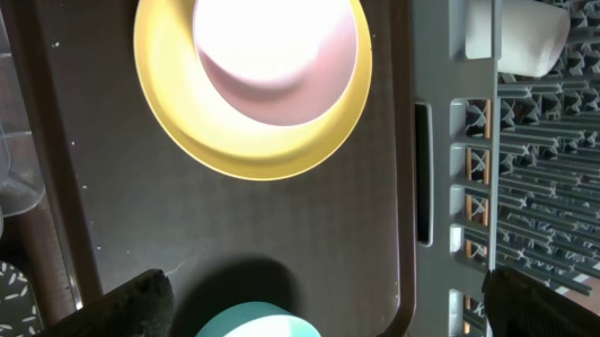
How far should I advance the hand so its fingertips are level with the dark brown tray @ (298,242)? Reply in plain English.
Ignoring sideways offset, the dark brown tray @ (298,242) is ahead of the fingertips along the gripper's pointing direction by 19.4cm.
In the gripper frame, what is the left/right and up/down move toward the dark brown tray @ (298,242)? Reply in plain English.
The sideways and vertical offset from the gripper's axis to the dark brown tray @ (298,242) is 2.4cm left and 14.3cm down.
